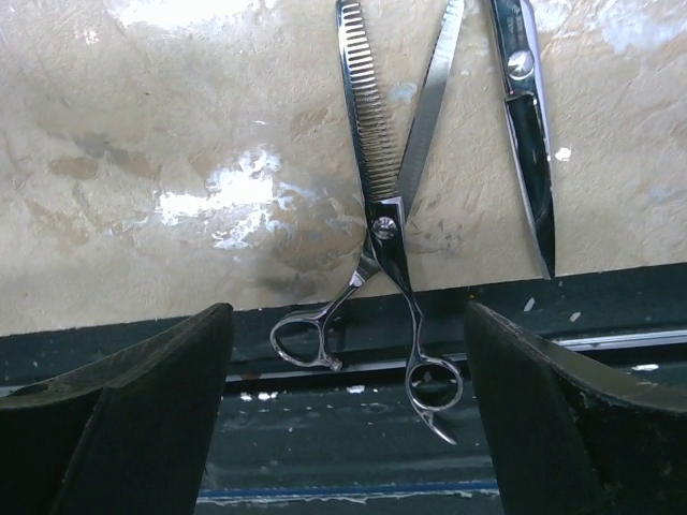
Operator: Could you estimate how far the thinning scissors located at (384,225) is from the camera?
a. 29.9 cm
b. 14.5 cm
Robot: b.
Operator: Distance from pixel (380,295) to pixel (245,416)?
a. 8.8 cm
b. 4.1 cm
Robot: a.
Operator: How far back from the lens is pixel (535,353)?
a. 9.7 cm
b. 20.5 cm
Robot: a.
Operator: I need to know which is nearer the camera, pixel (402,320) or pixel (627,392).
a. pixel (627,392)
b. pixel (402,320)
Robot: a.
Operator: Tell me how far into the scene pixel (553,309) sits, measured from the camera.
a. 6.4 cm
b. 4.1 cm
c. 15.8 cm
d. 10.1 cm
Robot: c.
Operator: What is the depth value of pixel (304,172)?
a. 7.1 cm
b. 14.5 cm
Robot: b.
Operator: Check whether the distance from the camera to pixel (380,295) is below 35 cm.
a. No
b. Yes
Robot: b.
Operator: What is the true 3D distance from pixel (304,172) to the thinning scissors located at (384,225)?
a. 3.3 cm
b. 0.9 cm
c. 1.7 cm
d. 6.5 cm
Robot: a.
